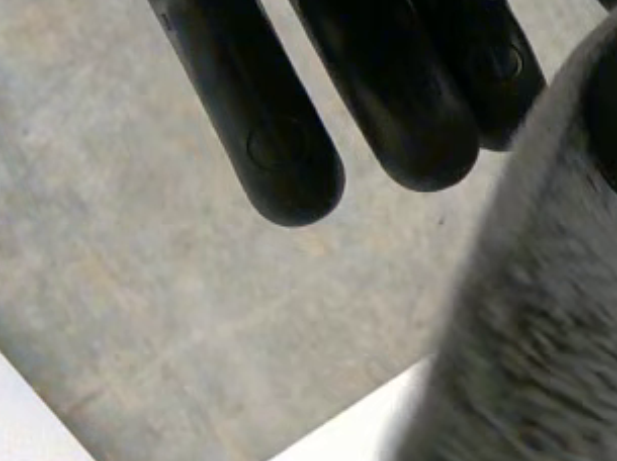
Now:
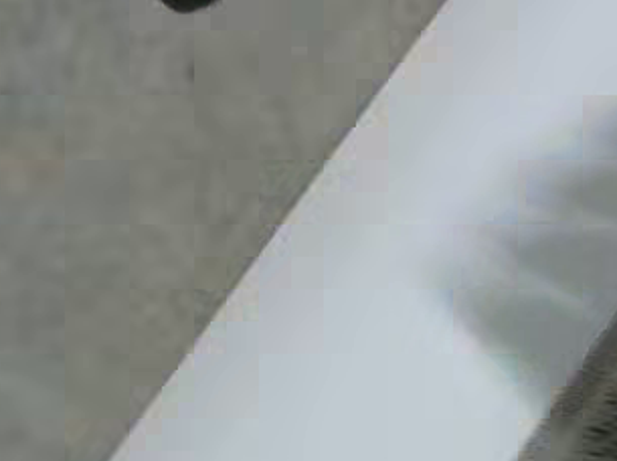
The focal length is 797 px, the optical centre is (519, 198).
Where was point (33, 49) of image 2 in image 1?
[358, 178]
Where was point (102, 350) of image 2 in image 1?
[313, 376]
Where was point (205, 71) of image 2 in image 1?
[450, 223]
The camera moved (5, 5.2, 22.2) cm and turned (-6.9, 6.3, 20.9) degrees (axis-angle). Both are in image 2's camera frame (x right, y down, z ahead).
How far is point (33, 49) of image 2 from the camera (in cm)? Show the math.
In image 1: (358, 178)
Lens distortion: too large to triangulate
Depth by eye: about 45.0 cm
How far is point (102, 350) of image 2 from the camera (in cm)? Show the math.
In image 1: (313, 376)
Lens distortion: small
With the camera's turn undone = (313, 376) rotated by (6.9, -6.3, -20.9) degrees = (286, 361)
Shift in x = 286 - 102 = 184 px
Pixels from centre = 286 - 519 = -233 px
Depth = (focal length * move right - pixels from centre * move ahead) / shift = (797 * 5 - (-233) * 22.2) / 184 = (3985 - (-5172.6)) / 184 = 9157.6 / 184 = 49.8 cm
